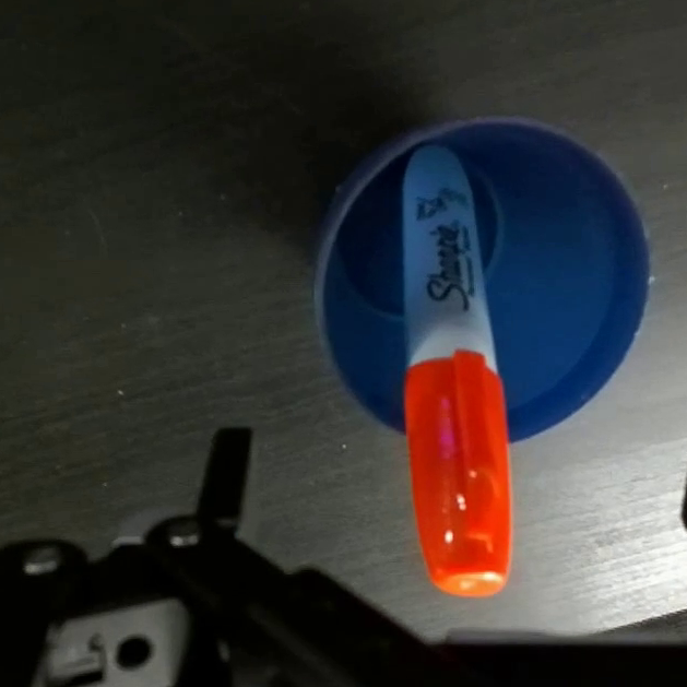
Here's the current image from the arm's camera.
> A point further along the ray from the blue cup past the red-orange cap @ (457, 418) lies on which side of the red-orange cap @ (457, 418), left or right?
Left.
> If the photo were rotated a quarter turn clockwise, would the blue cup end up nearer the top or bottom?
Bottom.
